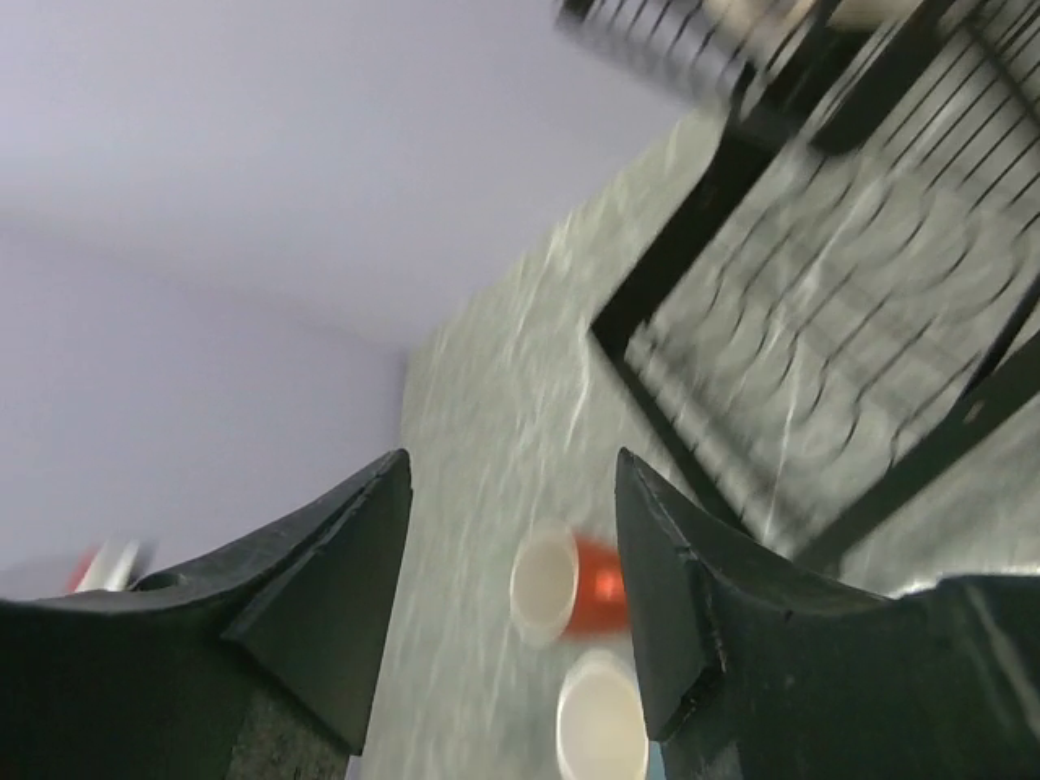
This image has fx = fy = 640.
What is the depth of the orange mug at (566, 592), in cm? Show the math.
Actual size ≈ 7.8 cm
Endpoints: (556, 530), (573, 635)
Size in the image = sqrt((573 - 556)^2 + (635 - 530)^2) = 106 px
Depth = focal length * actual size / size in the image = 640 * 7.8 / 106 = 47.1 cm
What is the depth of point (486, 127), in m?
0.709
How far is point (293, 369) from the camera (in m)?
1.015
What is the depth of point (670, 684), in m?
0.087
